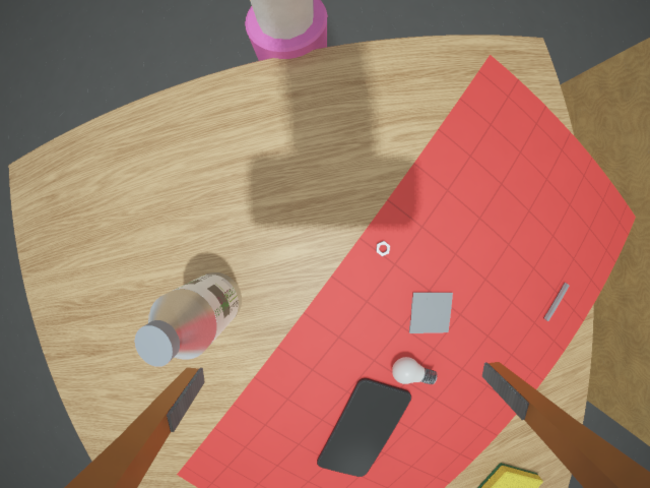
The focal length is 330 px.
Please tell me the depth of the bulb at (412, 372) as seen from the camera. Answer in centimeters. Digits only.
32.0

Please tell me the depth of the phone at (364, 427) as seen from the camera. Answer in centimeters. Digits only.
34.6

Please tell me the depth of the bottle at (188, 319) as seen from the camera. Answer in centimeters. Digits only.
22.5

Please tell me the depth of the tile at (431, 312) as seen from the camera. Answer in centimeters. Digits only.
34.0

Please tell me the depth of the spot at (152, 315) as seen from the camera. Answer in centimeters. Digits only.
22.1

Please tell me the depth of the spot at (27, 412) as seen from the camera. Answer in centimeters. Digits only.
107.4

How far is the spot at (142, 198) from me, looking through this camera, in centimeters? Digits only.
33.4

